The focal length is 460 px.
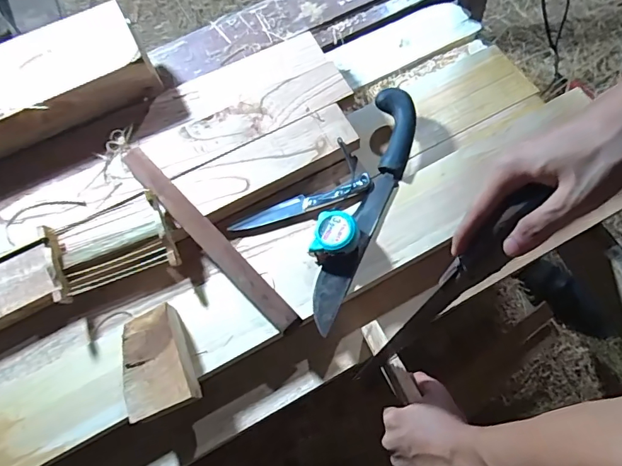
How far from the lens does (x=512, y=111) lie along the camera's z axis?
0.686 metres

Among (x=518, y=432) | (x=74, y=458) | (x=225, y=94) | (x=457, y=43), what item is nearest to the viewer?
(x=518, y=432)

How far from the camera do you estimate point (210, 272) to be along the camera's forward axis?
2.021ft

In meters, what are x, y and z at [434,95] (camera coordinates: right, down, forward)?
(0.197, -0.219, 0.722)

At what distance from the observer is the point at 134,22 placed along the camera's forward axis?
5.413 ft

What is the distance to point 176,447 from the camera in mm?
577

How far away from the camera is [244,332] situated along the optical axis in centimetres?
57.7

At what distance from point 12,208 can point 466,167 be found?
24.16 inches

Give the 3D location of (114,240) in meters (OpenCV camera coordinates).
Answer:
(-0.247, 0.010, 0.594)

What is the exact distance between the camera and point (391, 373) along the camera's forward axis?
55.0 centimetres

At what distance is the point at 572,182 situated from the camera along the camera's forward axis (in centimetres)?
28.0

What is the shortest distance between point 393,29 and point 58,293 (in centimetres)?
64.2

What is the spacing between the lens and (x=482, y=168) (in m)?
0.623

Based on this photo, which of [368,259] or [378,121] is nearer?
[368,259]

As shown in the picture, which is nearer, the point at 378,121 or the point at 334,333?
the point at 334,333

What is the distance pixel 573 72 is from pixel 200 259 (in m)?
1.290

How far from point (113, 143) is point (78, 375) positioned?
0.303 meters

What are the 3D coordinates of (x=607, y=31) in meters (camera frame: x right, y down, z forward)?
(0.924, -0.629, 1.384)

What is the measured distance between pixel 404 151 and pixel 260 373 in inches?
13.89

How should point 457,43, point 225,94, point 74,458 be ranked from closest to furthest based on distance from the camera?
1. point 74,458
2. point 225,94
3. point 457,43

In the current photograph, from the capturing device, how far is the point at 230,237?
624 mm

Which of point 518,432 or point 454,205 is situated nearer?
point 518,432

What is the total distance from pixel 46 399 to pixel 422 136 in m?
0.614
